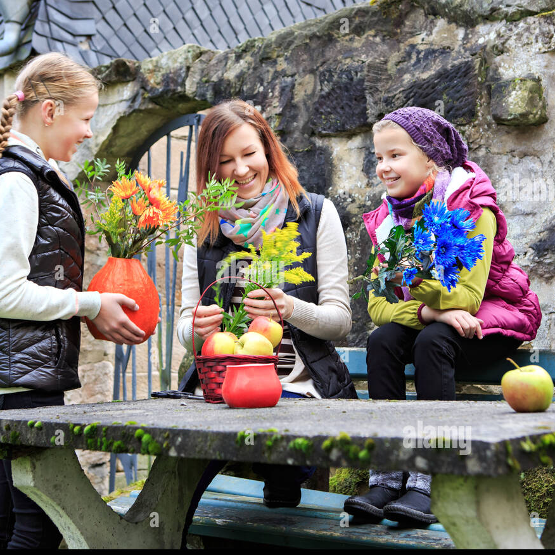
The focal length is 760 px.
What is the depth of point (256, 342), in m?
1.787
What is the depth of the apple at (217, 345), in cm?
189.5
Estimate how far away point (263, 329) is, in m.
1.922
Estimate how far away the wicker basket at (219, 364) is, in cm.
193.2
